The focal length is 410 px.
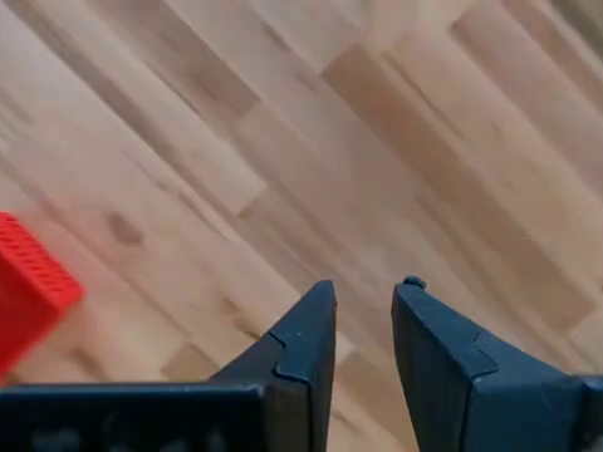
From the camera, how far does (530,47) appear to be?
0.984 feet

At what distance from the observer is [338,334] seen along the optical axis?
333mm

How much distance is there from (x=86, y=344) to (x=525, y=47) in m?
0.428

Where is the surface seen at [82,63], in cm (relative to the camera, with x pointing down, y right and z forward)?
(-12.8, -17.1, 32.9)

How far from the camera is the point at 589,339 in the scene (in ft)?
1.043

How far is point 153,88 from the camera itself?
0.327 meters

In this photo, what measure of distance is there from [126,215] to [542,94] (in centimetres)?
34.2

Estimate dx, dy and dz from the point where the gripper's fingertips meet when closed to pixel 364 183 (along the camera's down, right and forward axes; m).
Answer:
(-0.052, 0.033, 0.212)

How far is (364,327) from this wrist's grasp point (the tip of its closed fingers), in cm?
23.4

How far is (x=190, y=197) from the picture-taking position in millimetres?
333

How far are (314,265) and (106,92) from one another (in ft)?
0.704

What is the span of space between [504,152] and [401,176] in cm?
8.3

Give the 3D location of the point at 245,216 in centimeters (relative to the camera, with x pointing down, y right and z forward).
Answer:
(-0.8, -4.4, 33.1)

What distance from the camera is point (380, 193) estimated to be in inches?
12.59

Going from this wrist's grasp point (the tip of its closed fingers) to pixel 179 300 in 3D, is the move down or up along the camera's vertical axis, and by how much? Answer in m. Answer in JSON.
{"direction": "down", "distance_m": 0.043}

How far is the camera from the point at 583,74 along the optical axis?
0.979 ft

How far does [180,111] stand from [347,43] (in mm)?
141

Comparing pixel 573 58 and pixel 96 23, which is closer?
pixel 573 58

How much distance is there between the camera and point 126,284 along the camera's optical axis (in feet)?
1.127

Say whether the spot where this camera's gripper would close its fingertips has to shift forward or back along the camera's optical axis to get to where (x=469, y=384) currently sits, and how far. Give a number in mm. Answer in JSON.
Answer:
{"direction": "back", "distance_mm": 48}

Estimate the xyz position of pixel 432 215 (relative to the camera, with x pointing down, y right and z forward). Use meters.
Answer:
(-0.008, 0.105, 0.318)

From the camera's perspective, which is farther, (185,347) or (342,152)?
(185,347)

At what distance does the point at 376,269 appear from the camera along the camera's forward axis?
0.326 meters

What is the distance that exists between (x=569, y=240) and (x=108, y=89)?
38.6 cm
